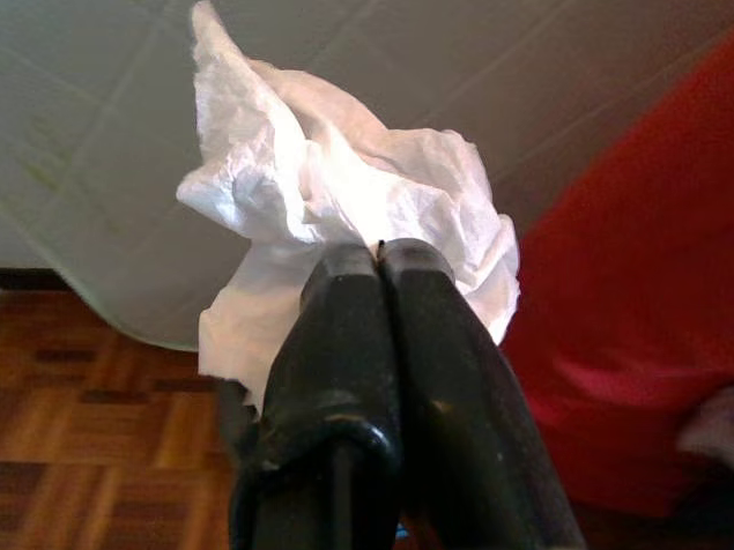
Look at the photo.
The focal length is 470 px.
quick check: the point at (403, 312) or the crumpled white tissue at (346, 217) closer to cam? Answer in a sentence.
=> From the camera's viewpoint, the closer of the point at (403, 312) and the crumpled white tissue at (346, 217) is the point at (403, 312).
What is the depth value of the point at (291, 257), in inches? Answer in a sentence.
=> The estimated depth of the point at (291, 257) from the camera is 4.1 inches.
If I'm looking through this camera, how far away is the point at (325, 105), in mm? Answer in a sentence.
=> The z-distance from the camera to the point at (325, 105) is 116 millimeters.
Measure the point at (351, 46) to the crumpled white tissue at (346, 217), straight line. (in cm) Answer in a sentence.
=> The direct distance between the point at (351, 46) and the crumpled white tissue at (346, 217) works out to 30.0 centimeters.
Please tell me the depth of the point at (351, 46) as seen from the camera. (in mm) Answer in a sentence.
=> The camera is separated from the point at (351, 46) by 351 millimeters.
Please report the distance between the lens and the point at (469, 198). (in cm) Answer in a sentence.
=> In camera coordinates, the point at (469, 198) has a depth of 11.7 centimeters.
